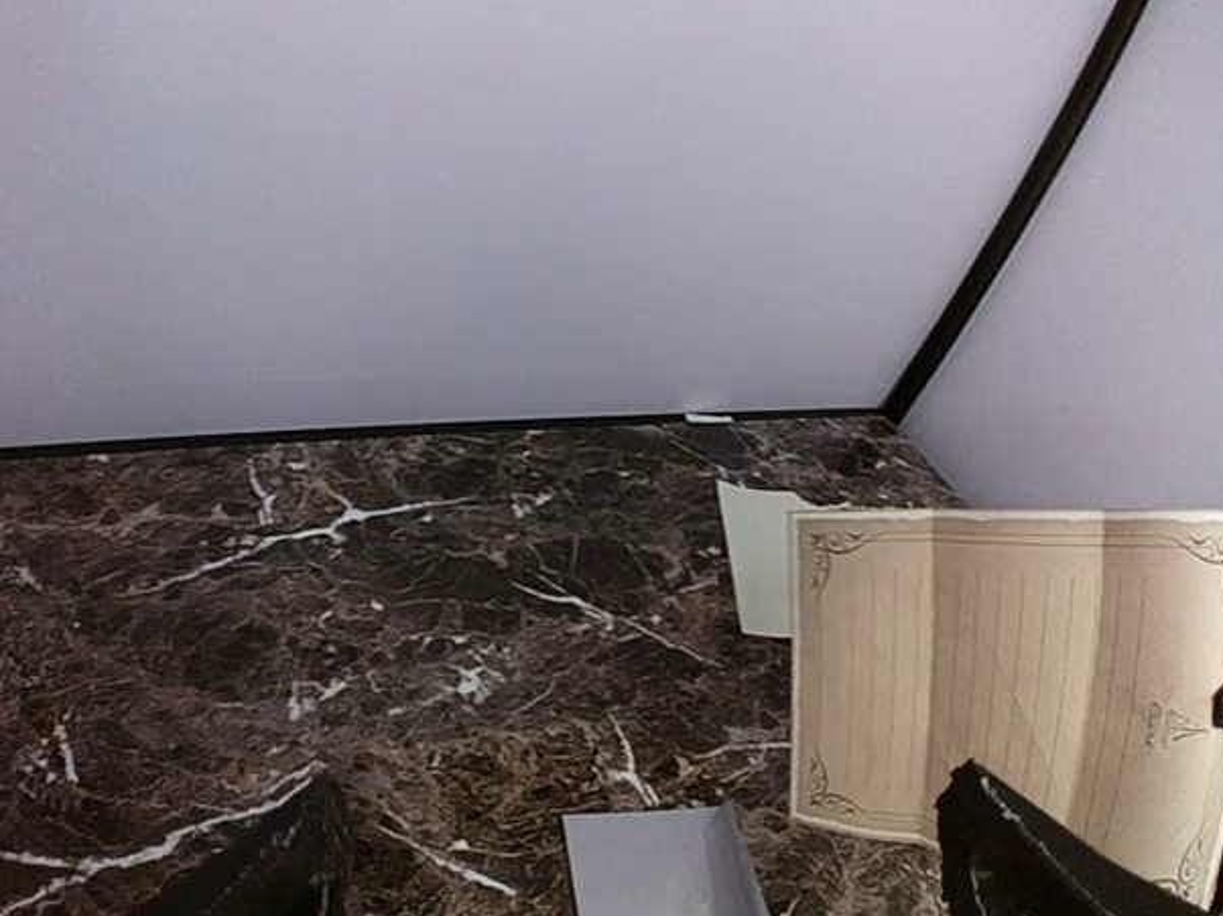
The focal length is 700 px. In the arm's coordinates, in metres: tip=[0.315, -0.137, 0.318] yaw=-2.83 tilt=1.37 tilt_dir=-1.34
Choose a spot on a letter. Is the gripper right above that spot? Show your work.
Letter: pixel (1014, 675)
Spot straight below the gripper: below the image
Gap right in the image ≈ 0.188 m
Gap up in the image ≈ 0.104 m
Image right, in the arm's axes = (cos(yaw), sin(yaw)) = (cos(-2.83), sin(-2.83)) = (-0.952, -0.307)
Image up, in the arm's axes = (-sin(yaw), cos(yaw)) = (0.307, -0.952)
Move = gap right × image right + gap up × image up = 0.188 × (-0.952, -0.307) + 0.104 × (0.307, -0.952) = (-0.147, -0.157) m
Target = tip + move = (0.315, -0.137) + (-0.147, -0.157) = (0.168, -0.294) m
Distance to move = √((-0.147)² + (-0.157)²) = 0.215 m
Lined up (within 0.02 m)? 0.215 ≥ 0.02, so no
